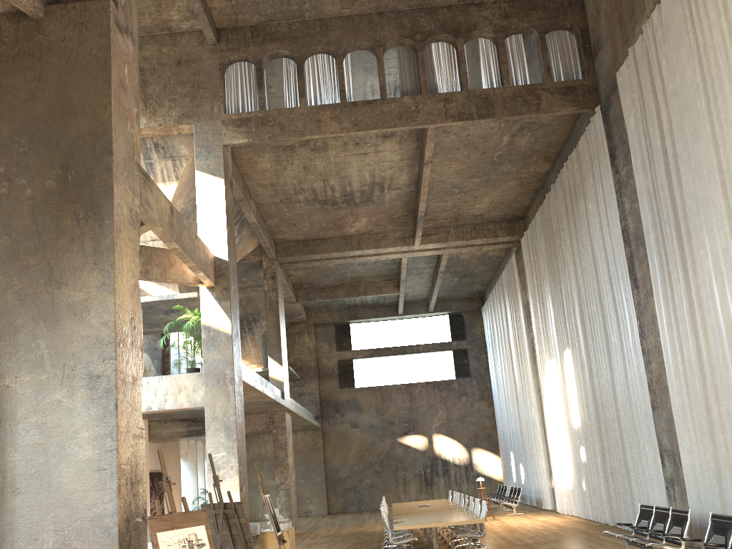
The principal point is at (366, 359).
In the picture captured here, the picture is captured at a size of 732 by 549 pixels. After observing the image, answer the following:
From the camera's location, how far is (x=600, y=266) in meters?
13.5

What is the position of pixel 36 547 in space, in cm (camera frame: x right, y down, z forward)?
(-274, 156, 523)

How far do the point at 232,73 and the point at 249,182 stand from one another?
2954 mm

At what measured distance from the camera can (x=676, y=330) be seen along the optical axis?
10272 mm

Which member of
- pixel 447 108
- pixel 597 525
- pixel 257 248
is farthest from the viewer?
pixel 257 248

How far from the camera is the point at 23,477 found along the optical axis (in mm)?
5338

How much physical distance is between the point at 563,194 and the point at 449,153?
9.84 feet

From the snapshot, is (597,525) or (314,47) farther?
(597,525)

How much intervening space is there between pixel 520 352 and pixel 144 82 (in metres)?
14.3

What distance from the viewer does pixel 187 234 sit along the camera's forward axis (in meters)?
11.1

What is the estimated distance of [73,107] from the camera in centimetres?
593

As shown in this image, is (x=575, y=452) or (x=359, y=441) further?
(x=359, y=441)

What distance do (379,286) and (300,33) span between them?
12.9 metres

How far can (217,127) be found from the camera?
13.4 m

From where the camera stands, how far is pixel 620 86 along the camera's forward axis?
1165cm

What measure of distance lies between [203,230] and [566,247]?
8.85 m

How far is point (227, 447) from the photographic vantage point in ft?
39.9

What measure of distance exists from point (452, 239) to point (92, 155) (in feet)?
51.3

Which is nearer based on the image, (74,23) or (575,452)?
(74,23)

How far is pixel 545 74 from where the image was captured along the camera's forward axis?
13.3 m

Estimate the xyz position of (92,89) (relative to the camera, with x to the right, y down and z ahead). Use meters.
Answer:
(-2.59, -2.56, 5.95)

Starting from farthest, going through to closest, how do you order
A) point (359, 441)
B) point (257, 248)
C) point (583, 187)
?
point (359, 441), point (257, 248), point (583, 187)

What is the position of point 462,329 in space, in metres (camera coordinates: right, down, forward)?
(4.52, -1.42, 29.51)
